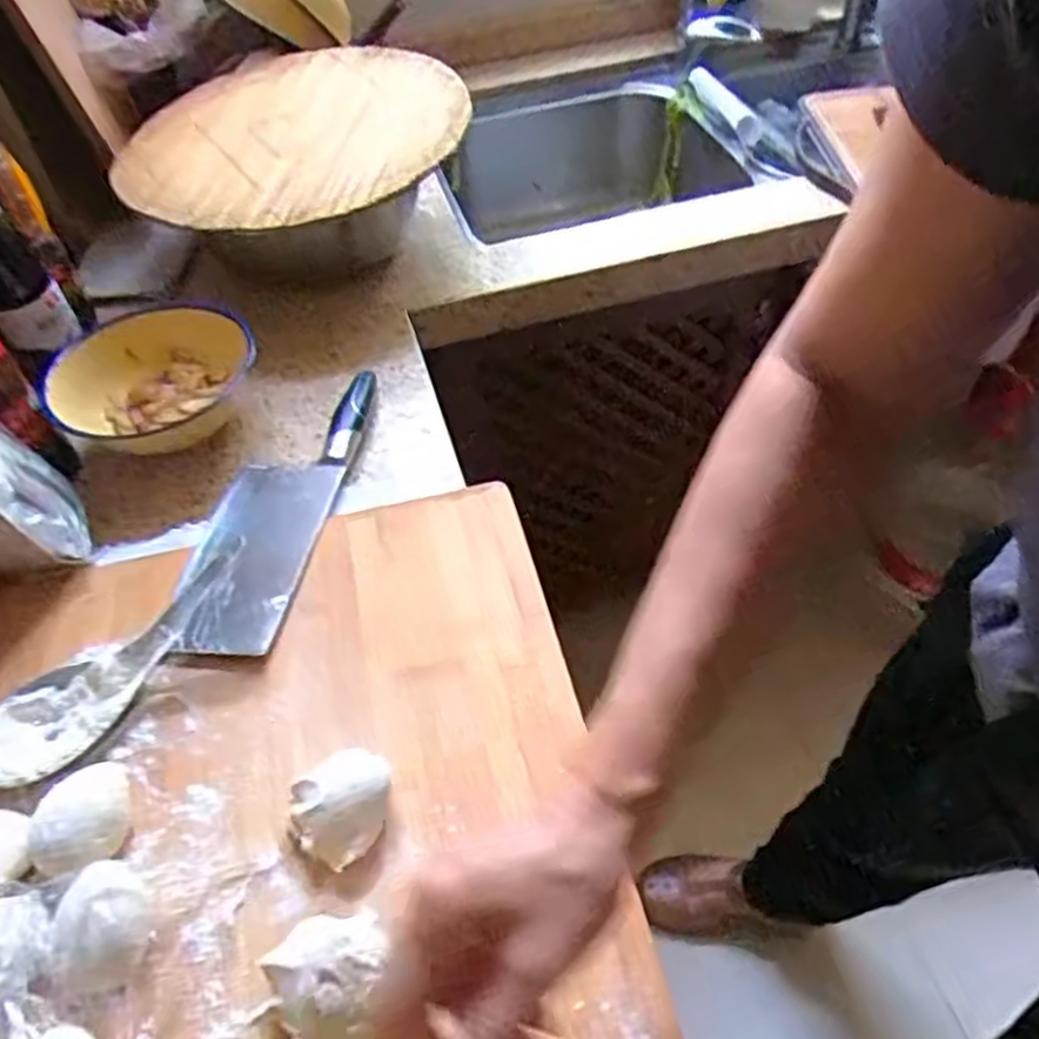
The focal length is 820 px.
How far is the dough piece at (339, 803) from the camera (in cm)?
47.3
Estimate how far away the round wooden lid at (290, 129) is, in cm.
82.5
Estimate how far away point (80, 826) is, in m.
0.465
